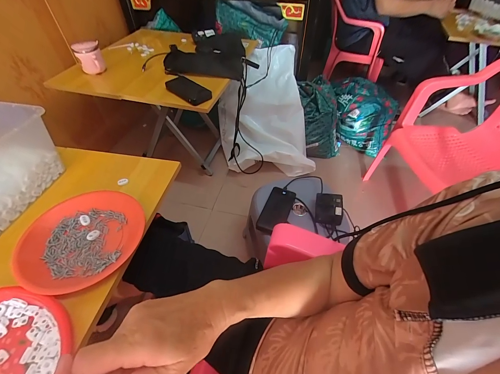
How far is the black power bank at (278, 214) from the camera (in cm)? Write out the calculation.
Edge pixels: (287, 190), (265, 233)
True size ≈ 14.6 cm
Apparent size = √((287 - 265)² + (233 - 190)²) = 48 px
Focal length ≈ 250 px
Distance = focal length × true size / apparent size = 250 × 14.6 / 48 = 76.0 cm
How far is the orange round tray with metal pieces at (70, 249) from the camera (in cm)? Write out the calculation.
Edge pixels: (13, 275), (143, 210)
True size ≈ 25.4 cm
Apparent size = √((143 - 13)² + (275 - 210)²) = 145 px
Distance = focal length × true size / apparent size = 250 × 25.4 / 145 = 43.8 cm
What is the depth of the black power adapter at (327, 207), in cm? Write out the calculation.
Edge pixels: (329, 193), (329, 225)
True size ≈ 9.2 cm
Apparent size = 225 - 193 = 32 px
Distance = focal length × true size / apparent size = 250 × 9.2 / 32 = 71.9 cm
